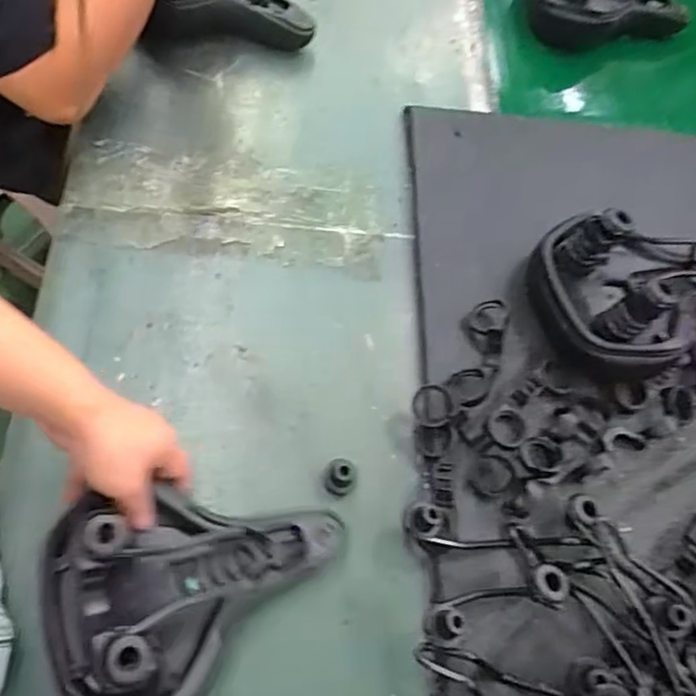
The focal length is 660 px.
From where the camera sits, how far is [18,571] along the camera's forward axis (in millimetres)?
594

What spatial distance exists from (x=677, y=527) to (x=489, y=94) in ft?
1.970

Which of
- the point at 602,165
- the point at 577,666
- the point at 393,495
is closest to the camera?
the point at 577,666

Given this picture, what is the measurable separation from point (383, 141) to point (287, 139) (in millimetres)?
125

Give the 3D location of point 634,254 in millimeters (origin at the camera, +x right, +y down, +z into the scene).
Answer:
(311, -102, 726)

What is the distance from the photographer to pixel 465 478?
2.188ft

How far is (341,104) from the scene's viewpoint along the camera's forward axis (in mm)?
868

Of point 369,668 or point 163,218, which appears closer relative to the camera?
point 369,668

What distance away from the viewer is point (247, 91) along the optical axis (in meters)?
0.857

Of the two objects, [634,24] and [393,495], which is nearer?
[393,495]

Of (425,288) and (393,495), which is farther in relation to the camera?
(425,288)

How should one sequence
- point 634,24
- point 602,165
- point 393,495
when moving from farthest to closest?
point 634,24, point 602,165, point 393,495

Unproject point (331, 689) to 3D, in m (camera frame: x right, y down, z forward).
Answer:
(-0.015, 0.297, 0.593)

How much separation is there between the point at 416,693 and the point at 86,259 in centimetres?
52.7

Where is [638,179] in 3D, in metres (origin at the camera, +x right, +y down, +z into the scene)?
(0.317, -0.185, 0.727)

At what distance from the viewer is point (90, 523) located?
492 millimetres

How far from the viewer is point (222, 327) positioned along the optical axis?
0.702 m

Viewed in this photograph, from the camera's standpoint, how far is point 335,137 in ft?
2.756

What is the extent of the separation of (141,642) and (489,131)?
675 millimetres

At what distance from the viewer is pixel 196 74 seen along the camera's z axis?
2.785 feet

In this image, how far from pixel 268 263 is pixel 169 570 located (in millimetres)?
347

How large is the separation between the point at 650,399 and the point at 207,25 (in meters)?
0.718

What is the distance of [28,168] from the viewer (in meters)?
0.918
